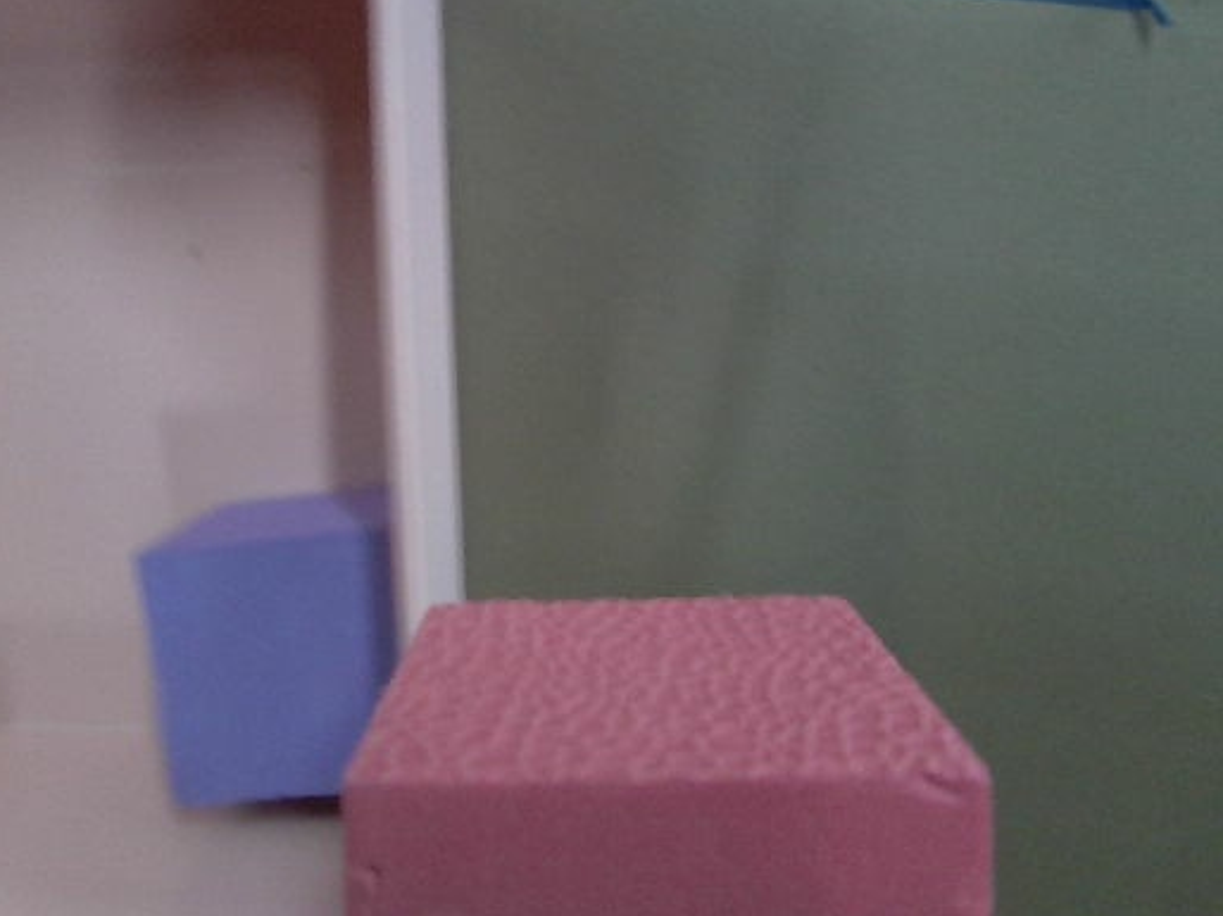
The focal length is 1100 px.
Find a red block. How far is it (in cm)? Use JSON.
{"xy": [715, 769], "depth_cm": 8.0}
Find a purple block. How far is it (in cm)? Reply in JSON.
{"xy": [270, 615], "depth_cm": 25.5}
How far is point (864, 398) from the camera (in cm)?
30.3
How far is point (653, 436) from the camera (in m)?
0.308
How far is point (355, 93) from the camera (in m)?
0.307
